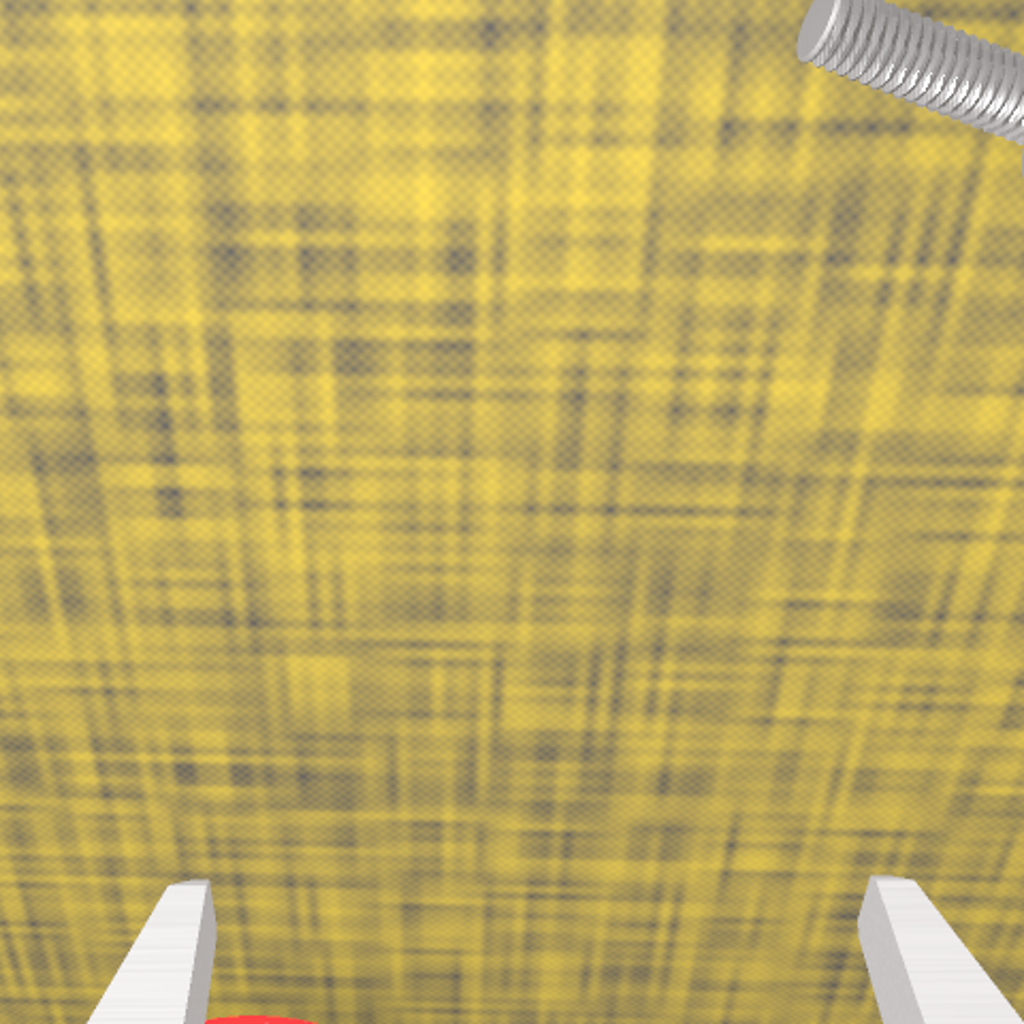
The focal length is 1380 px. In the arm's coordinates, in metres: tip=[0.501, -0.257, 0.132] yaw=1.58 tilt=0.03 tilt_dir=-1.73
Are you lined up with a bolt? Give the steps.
Bolt: at (1008, 94)
Spot straight below the gripper: (511, 276)
Error right in the picture ≈ 0.070 m
Error up in the picture ≈ 0.038 m
Picture right, in the arm's axes = (cos(yaw), sin(yaw)) = (cos(1.58), sin(1.58)) = (-0.009, 1.000)
Picture up, in the arm's axes = (-sin(yaw), cos(yaw)) = (-1.000, -0.009)
Move = error right × picture right + error up × picture up = 0.070 × (-0.009, 1.000) + 0.038 × (-1.000, -0.009) = (-0.039, 0.070) m
Target = tip + move = (0.501, -0.257) + (-0.039, 0.070) = (0.462, -0.187) m
Distance to move = √((-0.039)² + 0.070²) = 0.080 m
Lined up (within 0.02 m)? 0.080 ≥ 0.02, so no
